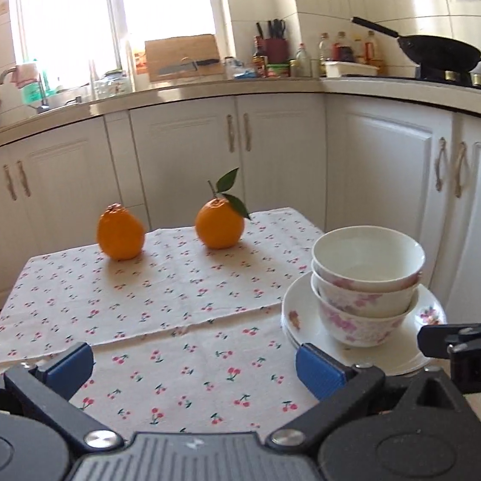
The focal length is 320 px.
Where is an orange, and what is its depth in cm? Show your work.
Location: (121, 235)
Opposite edges: (100, 217), (139, 252)
Size in the image = √((139 − 100)² + (252 − 217)²) = 52 px
Real size ≈ 8.7 cm
Distance = focal length × real size / size in the image = 320 × 8.7 / 52 = 53.5 cm
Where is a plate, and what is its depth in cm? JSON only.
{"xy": [400, 356], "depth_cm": 26.2}
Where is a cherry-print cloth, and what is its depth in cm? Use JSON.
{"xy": [180, 325], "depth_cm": 37.4}
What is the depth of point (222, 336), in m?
0.349
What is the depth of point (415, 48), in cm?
61.6
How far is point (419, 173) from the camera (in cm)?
69.0
